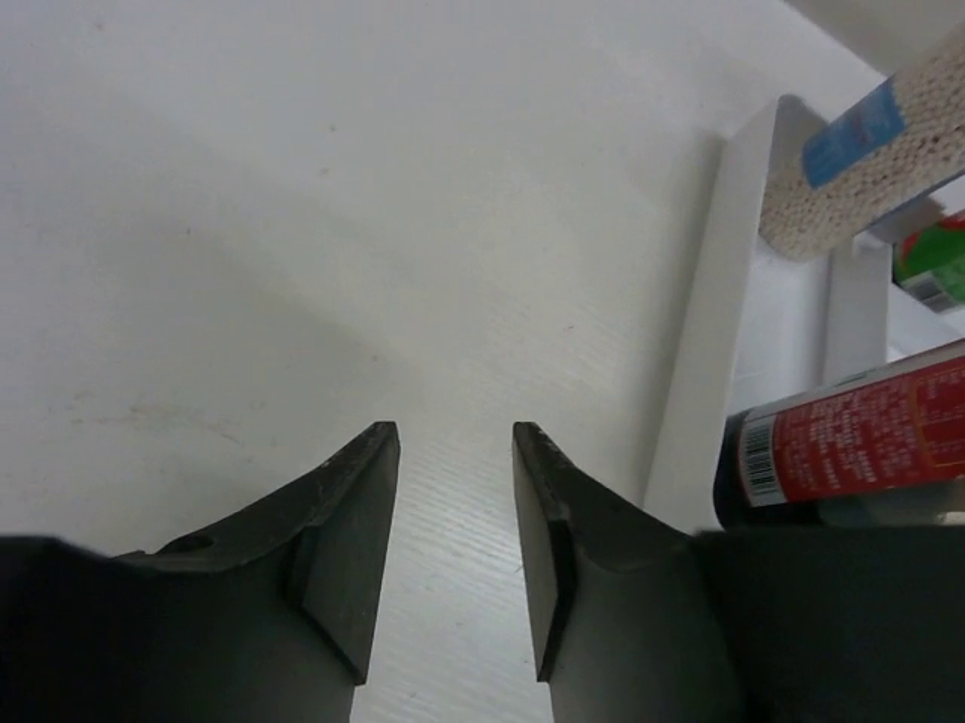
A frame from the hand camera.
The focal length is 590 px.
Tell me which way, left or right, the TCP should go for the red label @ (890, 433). Right.
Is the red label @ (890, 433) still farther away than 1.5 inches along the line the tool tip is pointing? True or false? False.
